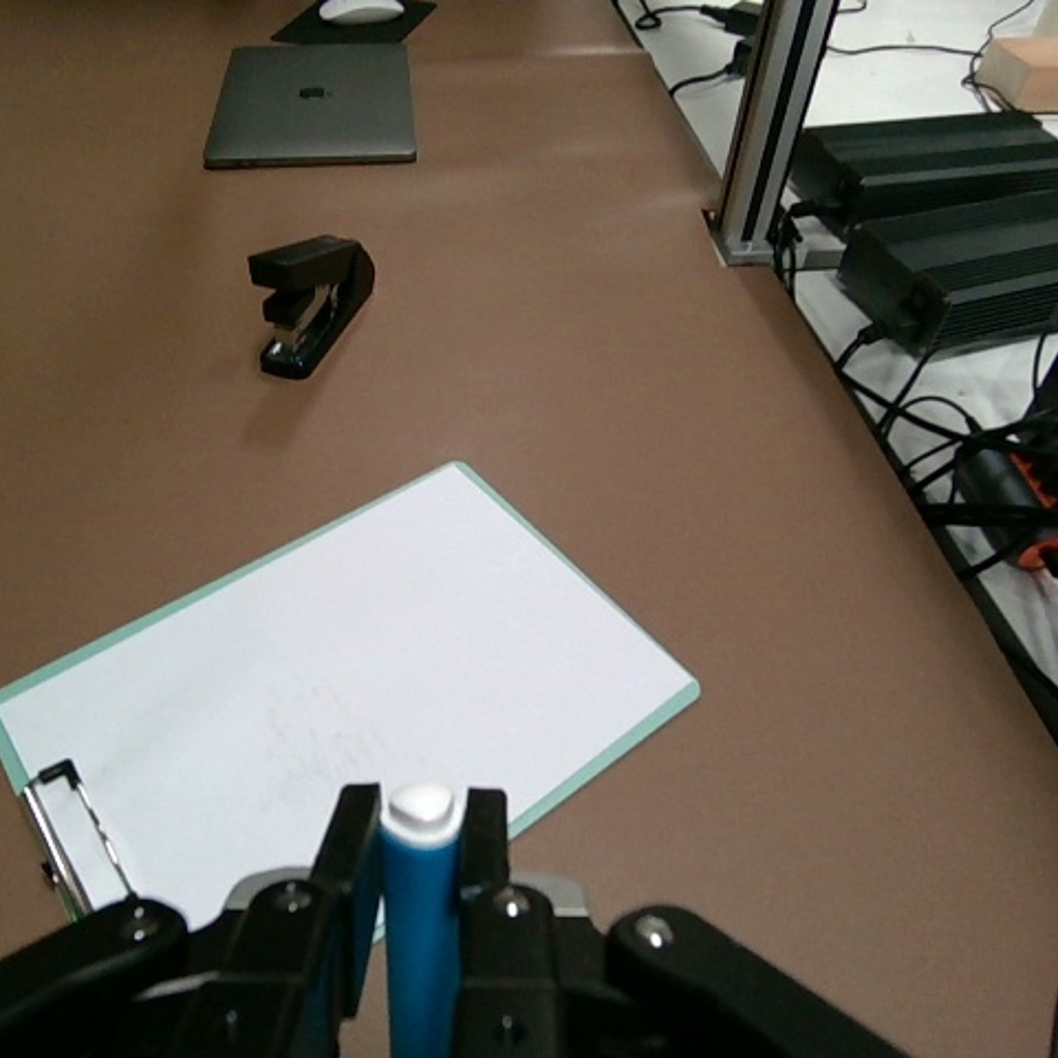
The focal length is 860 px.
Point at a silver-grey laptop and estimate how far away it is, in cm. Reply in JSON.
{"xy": [309, 104], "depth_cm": 92.9}
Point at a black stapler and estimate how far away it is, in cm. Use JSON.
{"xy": [318, 276], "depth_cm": 60.9}
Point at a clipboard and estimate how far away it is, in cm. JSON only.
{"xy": [422, 640], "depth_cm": 47.0}
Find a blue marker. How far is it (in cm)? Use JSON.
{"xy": [422, 816], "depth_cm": 14.5}
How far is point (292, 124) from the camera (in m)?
0.894
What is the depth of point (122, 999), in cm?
10.1
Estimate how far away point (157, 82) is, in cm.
99.2
